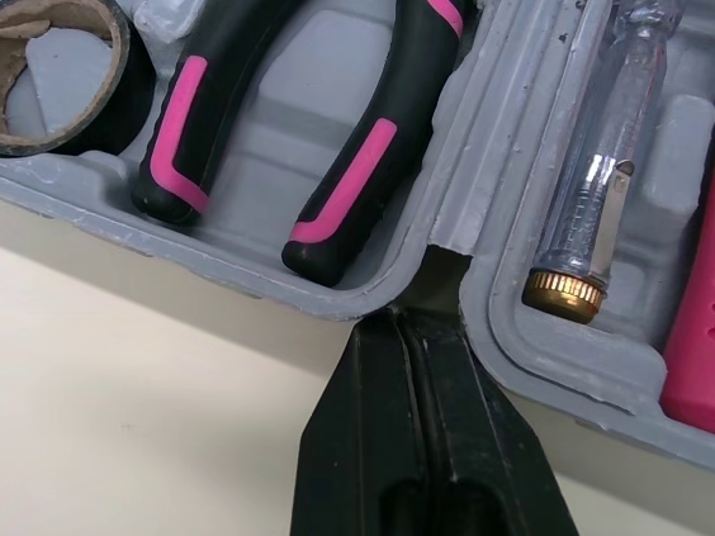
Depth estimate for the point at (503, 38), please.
95 mm.

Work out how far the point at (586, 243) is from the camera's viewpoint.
89 mm.

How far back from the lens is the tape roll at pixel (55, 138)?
100 mm.

